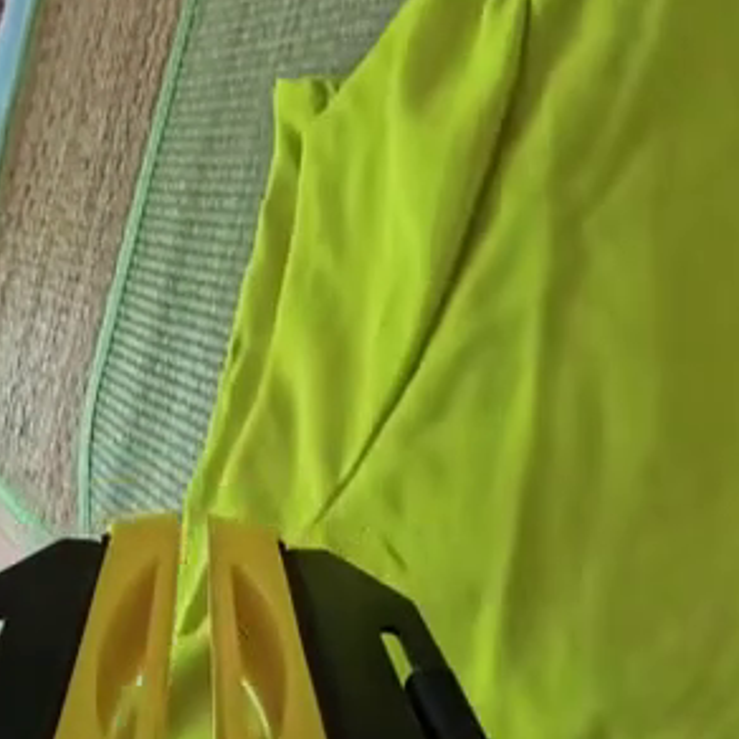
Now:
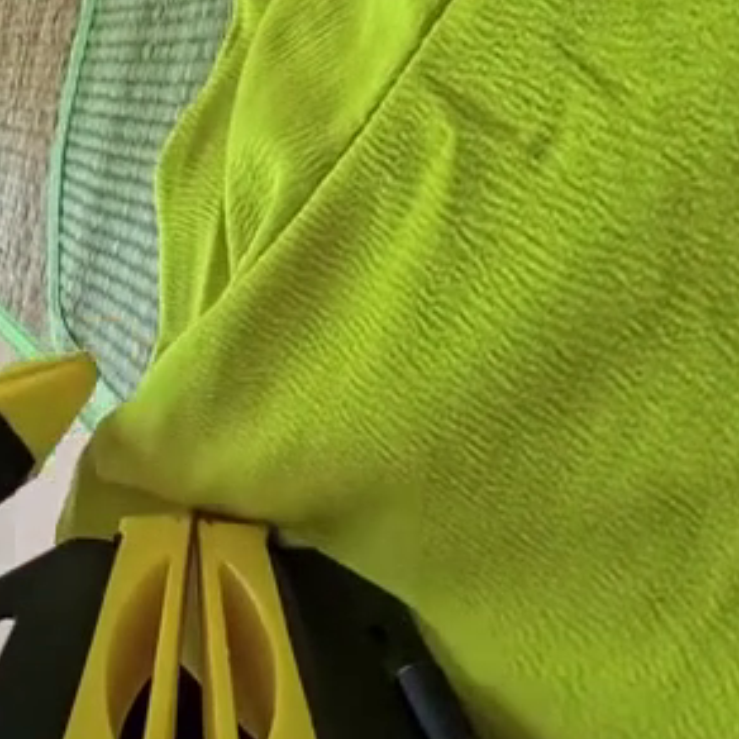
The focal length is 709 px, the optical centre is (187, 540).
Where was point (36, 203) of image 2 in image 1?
[68, 449]
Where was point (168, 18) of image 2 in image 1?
[175, 349]
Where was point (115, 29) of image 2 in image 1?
[135, 337]
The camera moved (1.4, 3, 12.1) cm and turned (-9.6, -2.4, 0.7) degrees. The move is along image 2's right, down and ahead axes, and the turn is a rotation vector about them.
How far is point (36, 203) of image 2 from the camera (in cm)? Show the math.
In image 1: (68, 449)
Lens distortion: too large to triangulate
Depth ~ 31.8 cm
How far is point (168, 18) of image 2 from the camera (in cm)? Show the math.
In image 1: (175, 349)
Lens distortion: too large to triangulate
Depth ~ 21.5 cm
